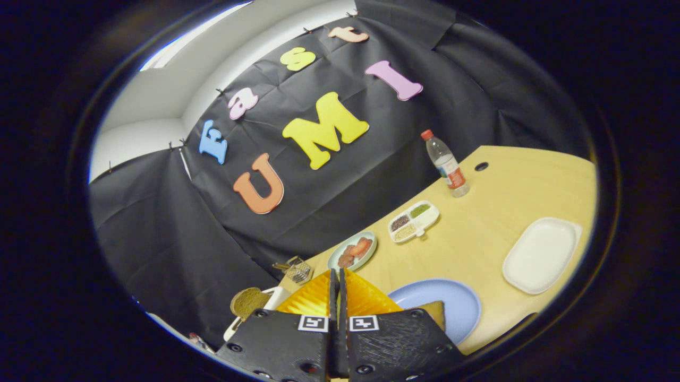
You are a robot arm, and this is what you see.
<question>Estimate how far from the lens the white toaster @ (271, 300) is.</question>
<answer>It's roughly 0.228m from the lens.</answer>
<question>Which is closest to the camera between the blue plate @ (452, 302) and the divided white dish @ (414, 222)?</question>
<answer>Closer: the blue plate</answer>
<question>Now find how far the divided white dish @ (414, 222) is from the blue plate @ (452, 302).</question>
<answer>Somewhere around 0.338m.</answer>
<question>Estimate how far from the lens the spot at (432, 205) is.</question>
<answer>0.506m or so.</answer>
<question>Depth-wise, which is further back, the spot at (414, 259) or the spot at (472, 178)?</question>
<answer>It's the spot at (472, 178).</answer>
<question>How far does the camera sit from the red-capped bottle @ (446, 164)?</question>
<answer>0.412m.</answer>
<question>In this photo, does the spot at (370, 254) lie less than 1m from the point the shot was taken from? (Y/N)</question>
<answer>Y</answer>
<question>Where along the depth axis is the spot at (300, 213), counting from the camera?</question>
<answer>0.876m from the camera.</answer>
